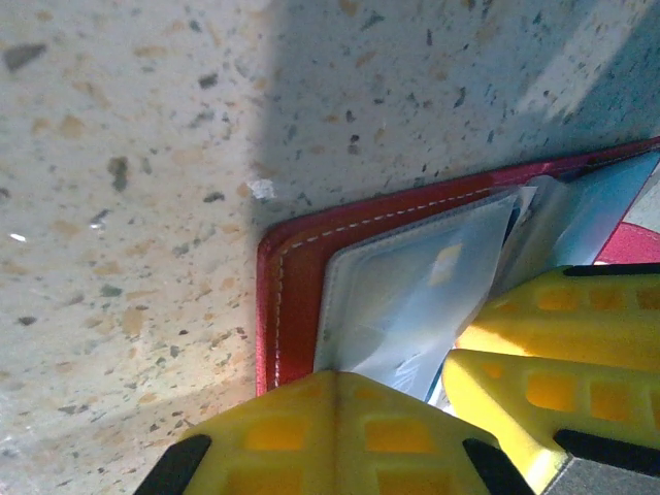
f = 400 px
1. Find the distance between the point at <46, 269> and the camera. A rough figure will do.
49 millimetres
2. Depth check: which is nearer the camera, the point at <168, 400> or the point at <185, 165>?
the point at <185, 165>
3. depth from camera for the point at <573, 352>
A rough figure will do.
111 millimetres
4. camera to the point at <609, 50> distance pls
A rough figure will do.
94 millimetres
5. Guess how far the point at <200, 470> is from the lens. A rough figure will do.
56 millimetres
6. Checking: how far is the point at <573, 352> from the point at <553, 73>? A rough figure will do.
74 millimetres
